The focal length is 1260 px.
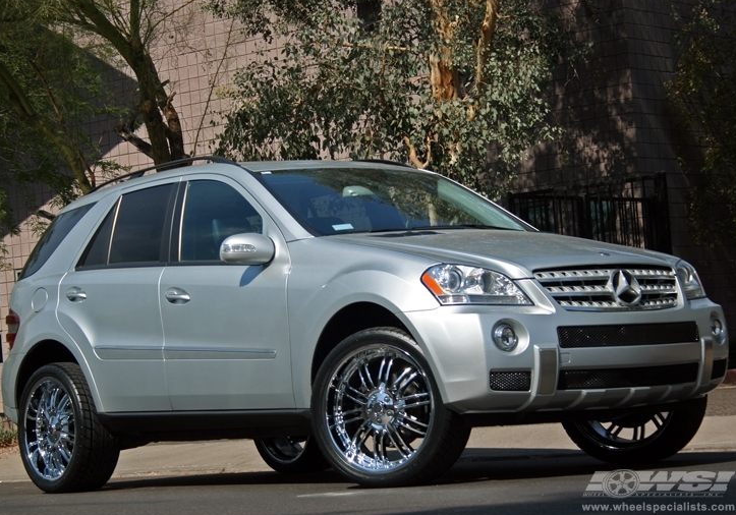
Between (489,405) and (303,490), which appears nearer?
(489,405)

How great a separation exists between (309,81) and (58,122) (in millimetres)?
3376

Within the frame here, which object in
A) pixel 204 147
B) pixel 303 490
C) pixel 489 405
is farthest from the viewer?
pixel 204 147

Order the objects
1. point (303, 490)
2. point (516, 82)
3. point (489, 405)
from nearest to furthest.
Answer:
point (489, 405), point (303, 490), point (516, 82)

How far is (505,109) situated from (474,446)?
490 cm

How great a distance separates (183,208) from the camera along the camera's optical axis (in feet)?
25.2

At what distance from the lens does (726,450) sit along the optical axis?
8540 mm

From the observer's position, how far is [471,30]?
47.3ft

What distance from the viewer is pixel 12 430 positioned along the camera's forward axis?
606 inches

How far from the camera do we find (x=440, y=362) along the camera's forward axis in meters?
6.01

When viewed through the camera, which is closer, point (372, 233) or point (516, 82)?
point (372, 233)

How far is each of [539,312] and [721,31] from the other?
43.8 feet

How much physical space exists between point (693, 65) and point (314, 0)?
5349 millimetres

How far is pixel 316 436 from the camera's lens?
21.6 ft

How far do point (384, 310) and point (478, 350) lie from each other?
2.44 feet

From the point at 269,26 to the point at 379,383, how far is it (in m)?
14.8

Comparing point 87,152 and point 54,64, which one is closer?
point 54,64

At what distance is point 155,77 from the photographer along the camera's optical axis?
14422 millimetres

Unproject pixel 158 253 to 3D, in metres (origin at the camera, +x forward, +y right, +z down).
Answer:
(7.68, -1.28, -0.02)

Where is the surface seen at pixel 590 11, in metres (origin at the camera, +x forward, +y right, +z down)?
(17.45, 3.08, -3.39)

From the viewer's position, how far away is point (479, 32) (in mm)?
14482

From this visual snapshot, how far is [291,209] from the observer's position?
7.08m

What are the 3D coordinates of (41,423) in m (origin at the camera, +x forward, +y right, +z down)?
(8.20, -2.12, 1.08)
